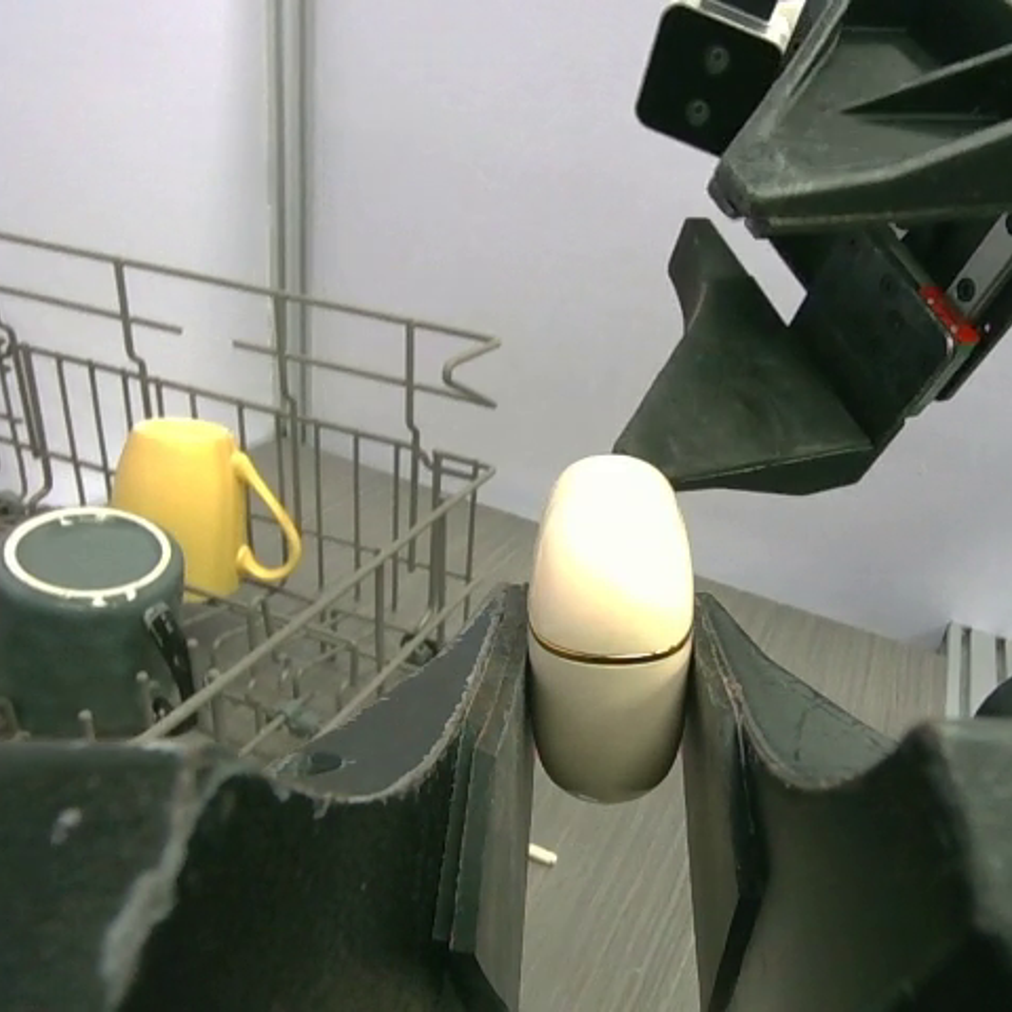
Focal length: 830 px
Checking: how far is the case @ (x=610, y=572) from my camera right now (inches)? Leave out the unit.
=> 4.2
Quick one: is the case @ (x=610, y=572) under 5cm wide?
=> yes
